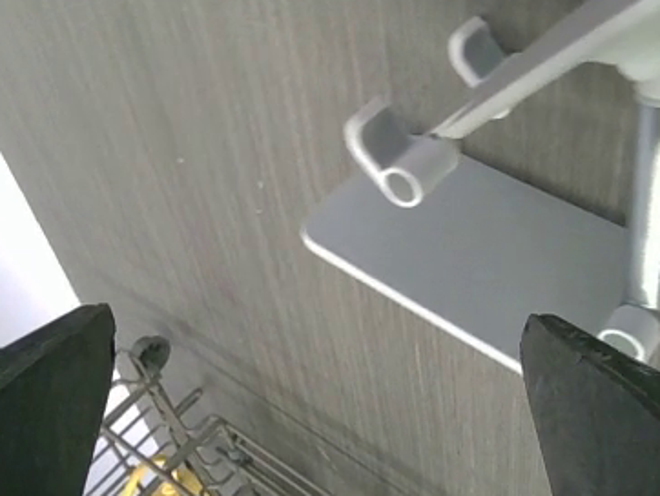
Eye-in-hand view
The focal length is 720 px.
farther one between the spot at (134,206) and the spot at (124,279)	the spot at (124,279)
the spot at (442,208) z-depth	0.232 meters
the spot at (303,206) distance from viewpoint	0.339 meters
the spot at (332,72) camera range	0.269 meters
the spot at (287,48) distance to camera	0.278 meters
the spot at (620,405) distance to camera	0.101 meters
